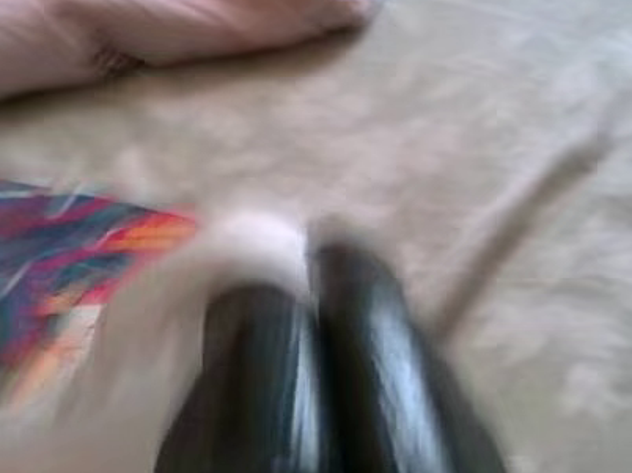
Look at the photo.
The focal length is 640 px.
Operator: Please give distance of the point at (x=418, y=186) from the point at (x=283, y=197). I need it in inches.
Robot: 3.1 inches
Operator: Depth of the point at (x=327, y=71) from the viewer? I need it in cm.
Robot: 44.5 centimeters
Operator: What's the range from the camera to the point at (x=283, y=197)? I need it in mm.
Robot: 338 millimeters
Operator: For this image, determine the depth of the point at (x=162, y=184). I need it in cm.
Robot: 33.1 centimeters
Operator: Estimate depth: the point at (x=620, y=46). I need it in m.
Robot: 0.536 meters
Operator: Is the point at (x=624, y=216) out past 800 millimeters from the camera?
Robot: no
